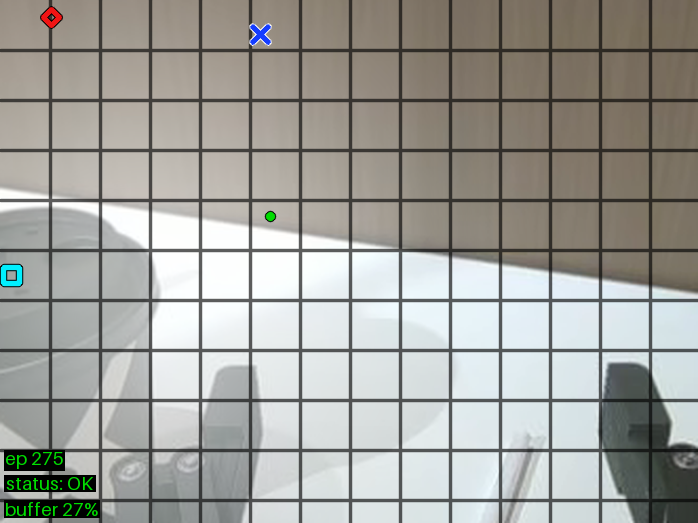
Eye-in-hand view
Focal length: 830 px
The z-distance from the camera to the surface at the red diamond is 48.1 centimetres.
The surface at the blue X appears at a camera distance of 43.9 centimetres.
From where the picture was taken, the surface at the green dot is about 49.9 centimetres away.
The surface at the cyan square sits 25.6 centimetres from the camera.
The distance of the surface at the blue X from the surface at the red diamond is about 13.5 centimetres.
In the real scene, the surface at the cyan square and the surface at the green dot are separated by 25.1 centimetres, point to point.
